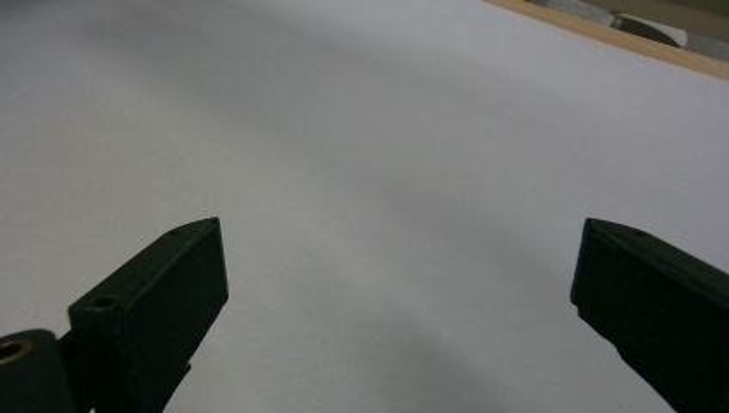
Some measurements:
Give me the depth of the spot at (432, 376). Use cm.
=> 13.1 cm
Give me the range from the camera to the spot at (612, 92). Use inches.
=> 10.3 in
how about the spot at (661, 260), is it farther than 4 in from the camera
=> No
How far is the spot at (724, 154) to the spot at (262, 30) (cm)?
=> 32.7 cm
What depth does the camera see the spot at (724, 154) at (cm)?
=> 22.3 cm
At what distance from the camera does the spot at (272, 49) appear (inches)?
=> 11.0 in
